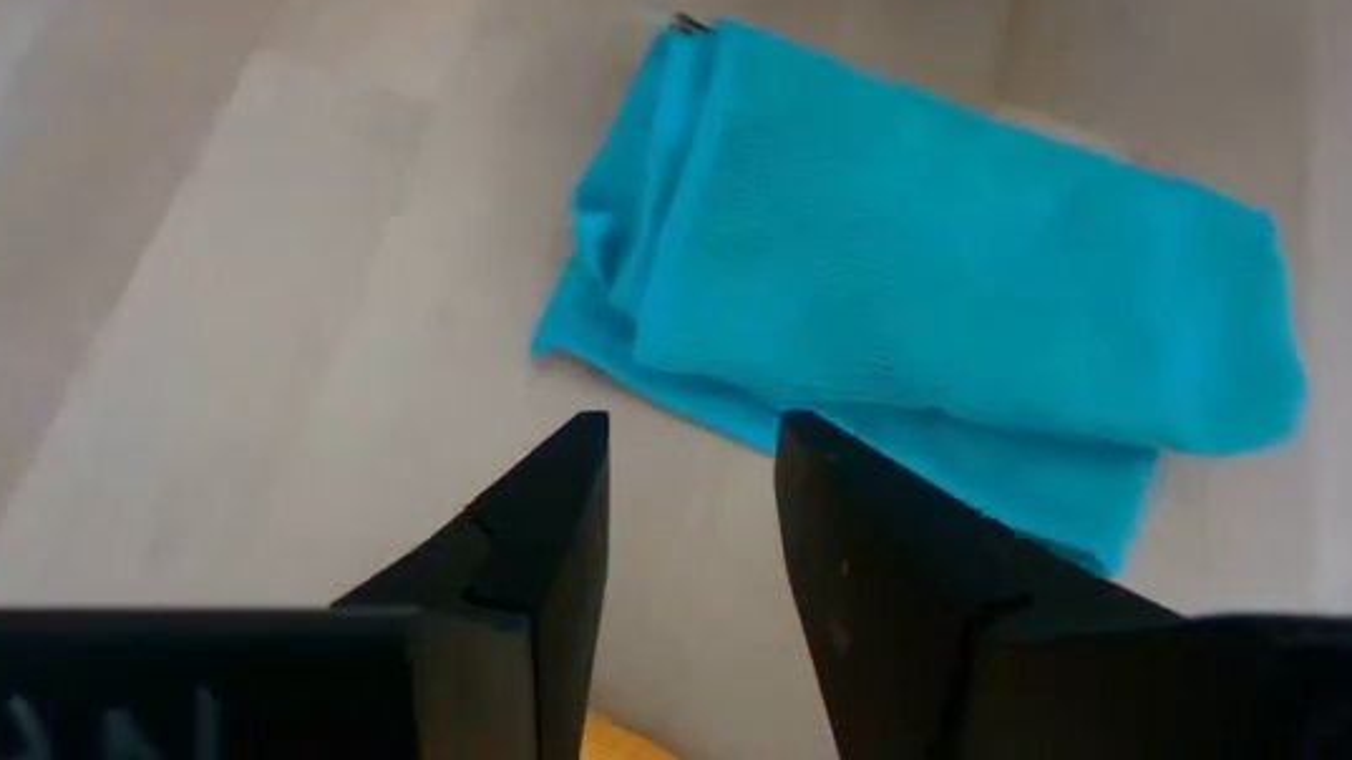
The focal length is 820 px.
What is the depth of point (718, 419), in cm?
18.3
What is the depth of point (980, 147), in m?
0.187
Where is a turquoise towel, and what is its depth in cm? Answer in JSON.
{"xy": [867, 257], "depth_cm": 17.7}
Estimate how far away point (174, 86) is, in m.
0.196
